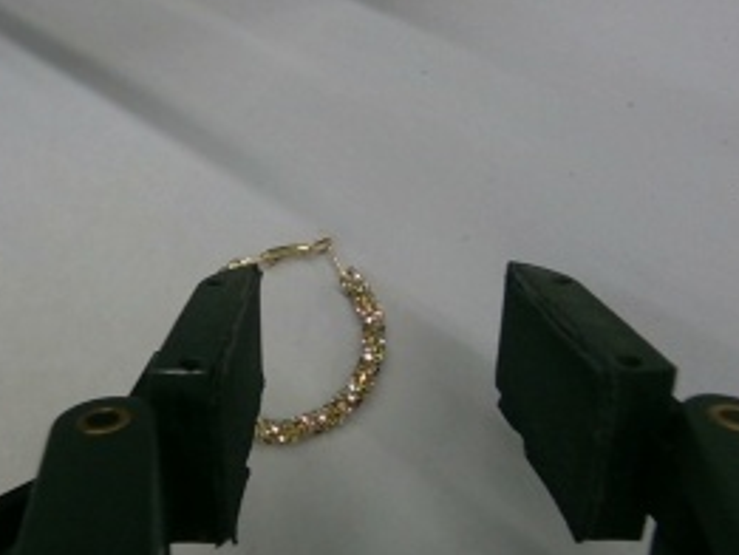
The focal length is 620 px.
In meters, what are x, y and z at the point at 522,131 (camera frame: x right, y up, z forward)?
(0.038, 0.036, 0.154)

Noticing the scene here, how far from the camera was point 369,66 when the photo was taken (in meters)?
0.165

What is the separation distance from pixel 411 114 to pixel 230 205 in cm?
5.2

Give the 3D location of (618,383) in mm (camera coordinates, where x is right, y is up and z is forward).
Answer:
(28, -12, 70)

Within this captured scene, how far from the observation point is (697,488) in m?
0.063

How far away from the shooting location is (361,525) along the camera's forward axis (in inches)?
4.47

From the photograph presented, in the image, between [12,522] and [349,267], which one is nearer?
[12,522]

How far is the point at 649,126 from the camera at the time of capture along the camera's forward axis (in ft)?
0.507

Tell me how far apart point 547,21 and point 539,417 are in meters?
0.126

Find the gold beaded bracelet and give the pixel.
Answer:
(355, 358)

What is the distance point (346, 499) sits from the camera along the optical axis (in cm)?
11.6

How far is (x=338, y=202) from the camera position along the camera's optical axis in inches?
5.74

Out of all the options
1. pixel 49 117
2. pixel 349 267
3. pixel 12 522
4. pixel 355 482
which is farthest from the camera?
pixel 49 117

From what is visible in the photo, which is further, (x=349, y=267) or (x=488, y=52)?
(x=488, y=52)

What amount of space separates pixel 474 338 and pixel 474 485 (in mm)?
29

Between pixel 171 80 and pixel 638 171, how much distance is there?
12.2 centimetres

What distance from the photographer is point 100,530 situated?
51mm

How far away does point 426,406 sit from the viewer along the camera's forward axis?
12.3 cm
